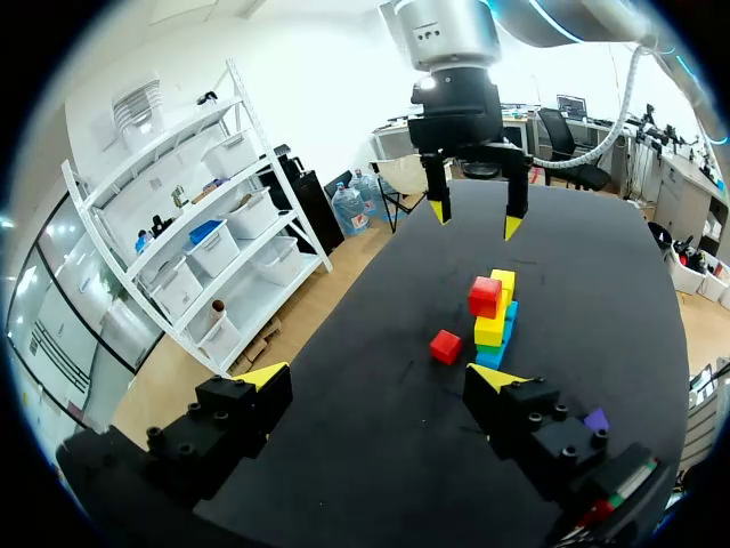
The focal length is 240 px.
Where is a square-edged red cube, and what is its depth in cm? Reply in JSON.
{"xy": [447, 345], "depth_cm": 28.9}
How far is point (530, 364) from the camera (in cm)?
25.2
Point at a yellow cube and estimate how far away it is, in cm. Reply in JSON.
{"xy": [508, 274], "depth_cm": 26.4}
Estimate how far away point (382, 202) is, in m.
2.004
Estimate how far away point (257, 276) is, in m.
1.743
